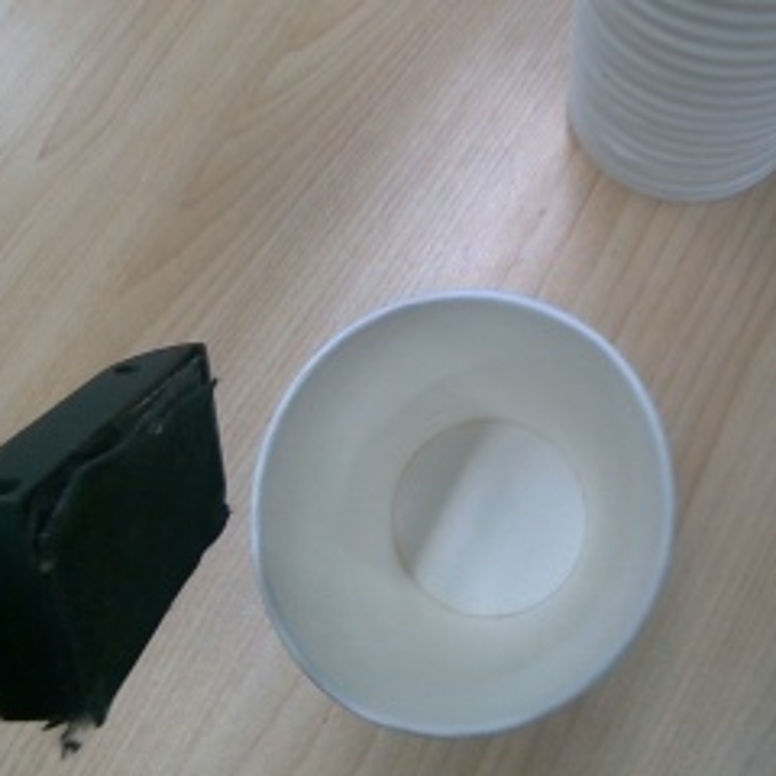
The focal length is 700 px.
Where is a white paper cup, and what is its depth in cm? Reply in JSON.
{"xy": [463, 493], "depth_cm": 19.7}
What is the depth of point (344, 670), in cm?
11.6
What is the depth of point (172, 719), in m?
0.19
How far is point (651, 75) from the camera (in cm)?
16.3
